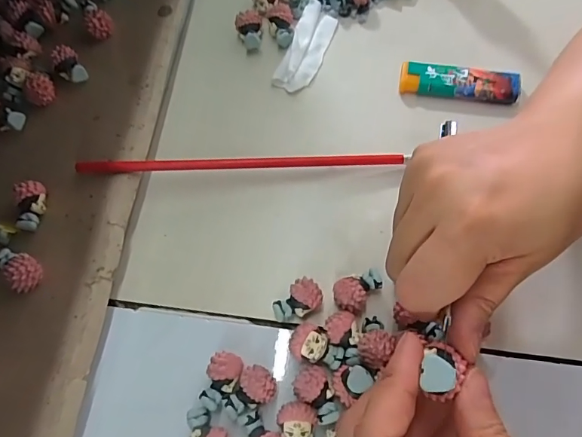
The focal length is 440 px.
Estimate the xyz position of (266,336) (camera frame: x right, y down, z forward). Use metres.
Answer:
(-0.014, 0.068, 0.253)

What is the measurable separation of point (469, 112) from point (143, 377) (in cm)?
26.6

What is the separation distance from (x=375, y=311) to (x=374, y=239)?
47mm

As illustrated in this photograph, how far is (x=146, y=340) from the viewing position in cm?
25.4

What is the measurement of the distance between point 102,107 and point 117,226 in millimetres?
90

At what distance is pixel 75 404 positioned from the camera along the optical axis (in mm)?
232

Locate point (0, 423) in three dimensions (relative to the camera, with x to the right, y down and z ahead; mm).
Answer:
(-150, 106, 225)

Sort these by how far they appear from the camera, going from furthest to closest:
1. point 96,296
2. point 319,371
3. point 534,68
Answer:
point 534,68 > point 96,296 > point 319,371

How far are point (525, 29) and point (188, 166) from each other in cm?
26.9

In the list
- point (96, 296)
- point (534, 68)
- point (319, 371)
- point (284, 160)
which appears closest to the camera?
point (319, 371)

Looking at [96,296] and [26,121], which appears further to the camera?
[26,121]

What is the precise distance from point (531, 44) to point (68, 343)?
0.368 meters

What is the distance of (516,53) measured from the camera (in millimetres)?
323

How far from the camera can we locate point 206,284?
269 millimetres

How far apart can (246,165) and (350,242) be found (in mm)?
82

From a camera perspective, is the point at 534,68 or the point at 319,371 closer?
the point at 319,371

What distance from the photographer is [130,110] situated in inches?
11.63

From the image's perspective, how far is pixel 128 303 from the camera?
0.266 meters

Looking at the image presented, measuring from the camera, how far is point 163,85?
29.9cm

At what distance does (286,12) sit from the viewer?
31.8 centimetres

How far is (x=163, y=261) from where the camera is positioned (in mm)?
274

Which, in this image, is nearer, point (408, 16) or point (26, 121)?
point (26, 121)

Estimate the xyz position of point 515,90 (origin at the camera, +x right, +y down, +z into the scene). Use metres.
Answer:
(0.150, -0.086, 0.293)
